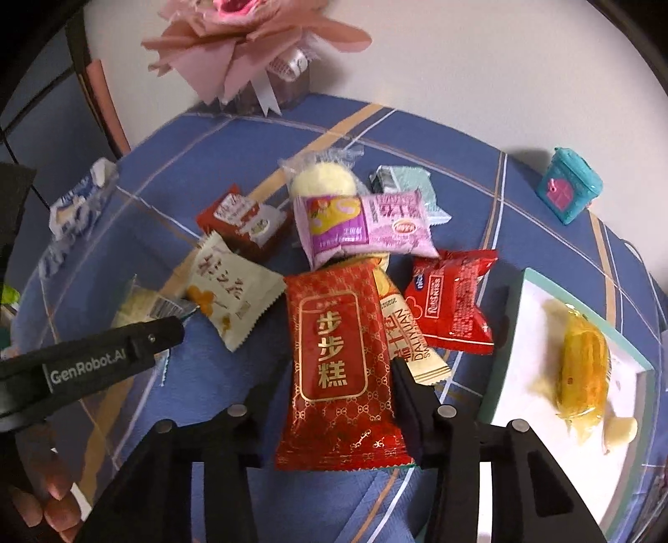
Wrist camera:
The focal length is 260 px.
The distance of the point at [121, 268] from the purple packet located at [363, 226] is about 0.255 m.
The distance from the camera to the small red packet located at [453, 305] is 0.148 m.
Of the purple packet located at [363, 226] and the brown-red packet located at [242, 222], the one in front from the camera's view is the purple packet.
